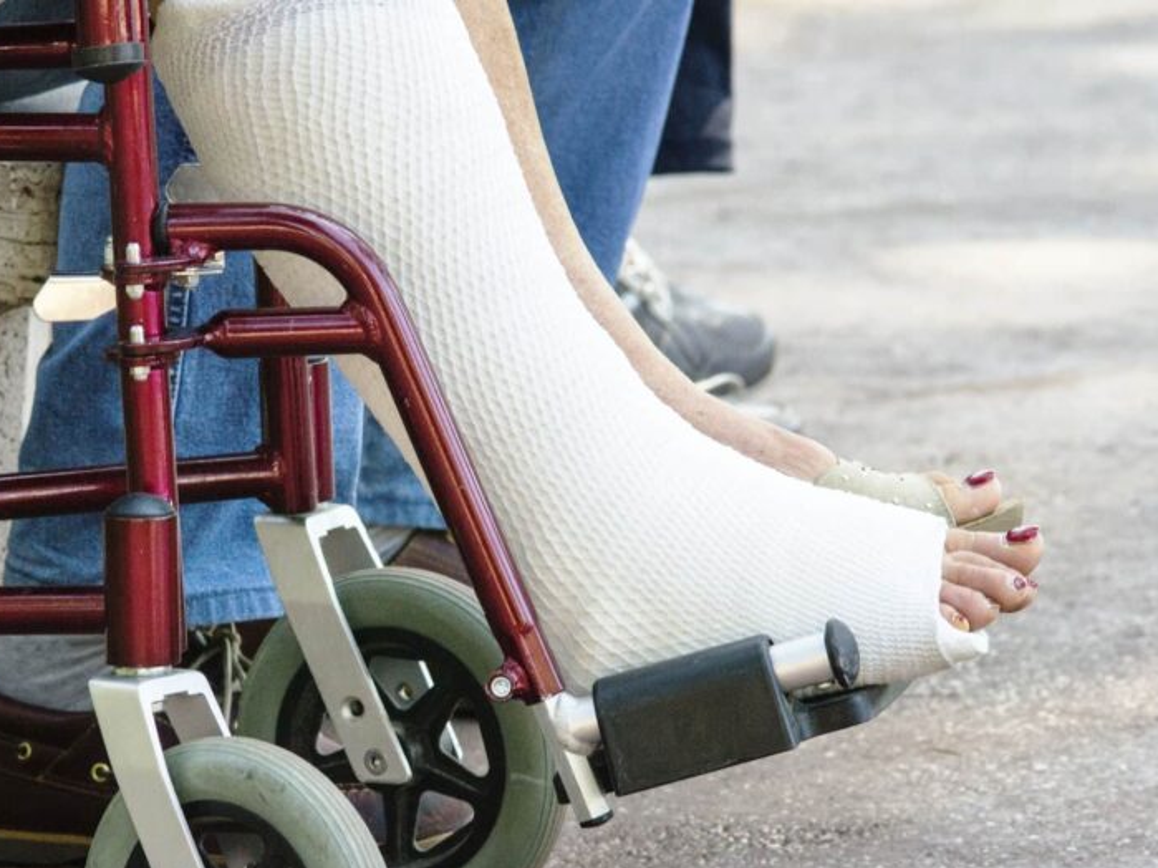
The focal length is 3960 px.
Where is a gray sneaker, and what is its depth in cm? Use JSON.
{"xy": [696, 328], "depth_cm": 310.2}
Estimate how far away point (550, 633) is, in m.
1.741
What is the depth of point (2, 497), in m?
1.869
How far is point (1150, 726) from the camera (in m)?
2.260
